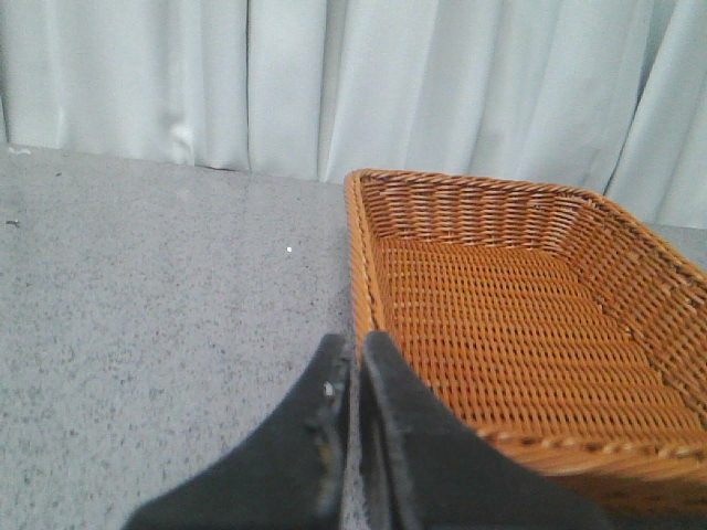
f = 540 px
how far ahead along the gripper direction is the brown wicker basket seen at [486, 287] 28.7 cm
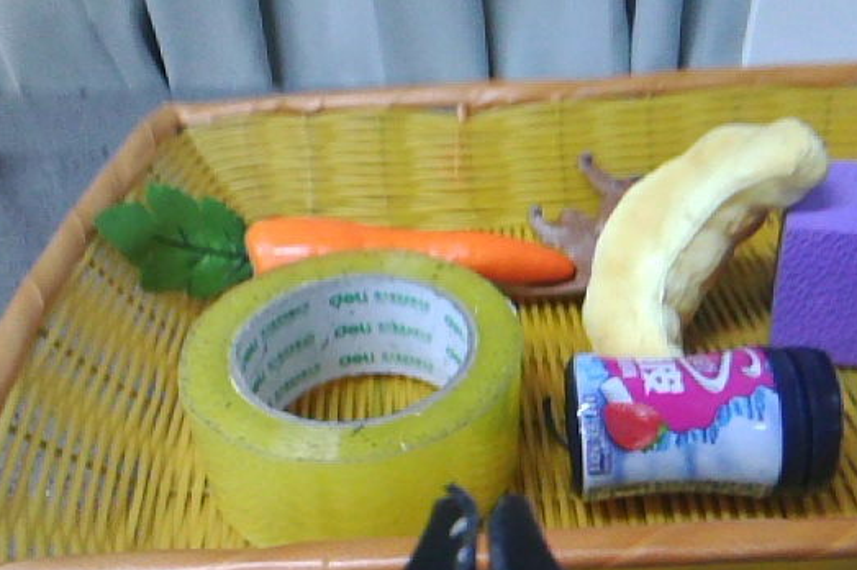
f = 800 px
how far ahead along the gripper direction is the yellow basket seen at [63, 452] 12.8 cm
